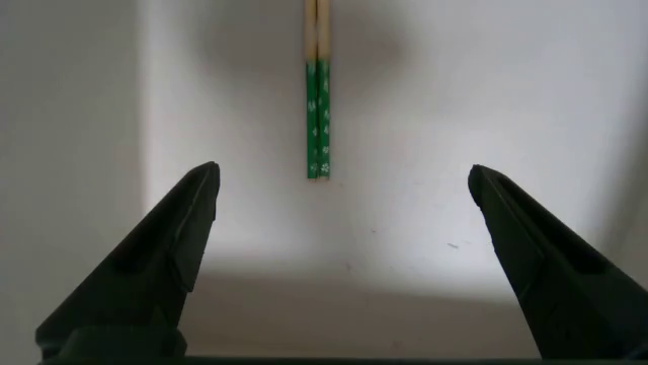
Looking through the camera, pixel [208, 276] is about 24.6 cm away.
When pixel [525, 120] and pixel [432, 332] are compared by camera distance, the farther is pixel [432, 332].
The camera depth at pixel [490, 84] is 21.5 cm.
Pixel [511, 330] has a depth from the camera of 25.9 cm.
Measured point to point, pixel [617, 102] and pixel [511, 330] are 17.9 cm apart.
Measured point to point, pixel [490, 84] and pixel [525, 120] are 3.5 cm apart.
The actual distance between pixel [260, 215] and pixel [208, 276] is close to 6.2 cm.
From the look of it, pixel [617, 102] is 21.3 cm from the camera.
